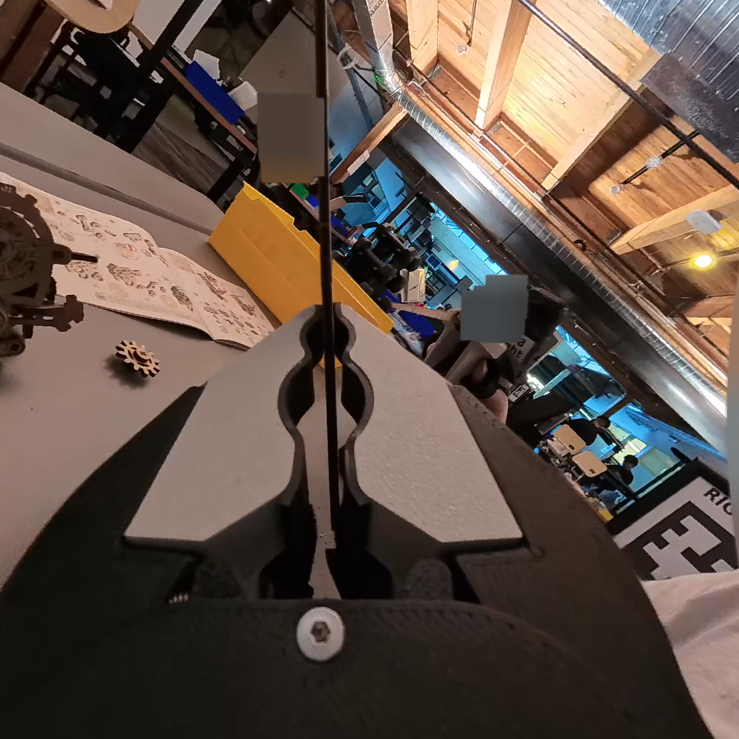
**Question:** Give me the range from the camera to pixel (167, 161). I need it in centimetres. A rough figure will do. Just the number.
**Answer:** 415

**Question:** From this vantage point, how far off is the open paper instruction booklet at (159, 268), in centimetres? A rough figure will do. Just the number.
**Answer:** 36

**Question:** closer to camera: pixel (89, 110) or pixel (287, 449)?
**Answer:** pixel (287, 449)

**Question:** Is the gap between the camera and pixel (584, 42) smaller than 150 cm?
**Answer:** Nope

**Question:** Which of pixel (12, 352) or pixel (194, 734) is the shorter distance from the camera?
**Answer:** pixel (194, 734)

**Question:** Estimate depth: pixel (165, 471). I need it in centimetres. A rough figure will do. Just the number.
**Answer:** 7

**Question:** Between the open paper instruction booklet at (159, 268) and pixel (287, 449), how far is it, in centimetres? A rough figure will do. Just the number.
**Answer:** 35

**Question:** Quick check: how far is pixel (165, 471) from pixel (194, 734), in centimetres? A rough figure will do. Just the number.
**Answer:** 4

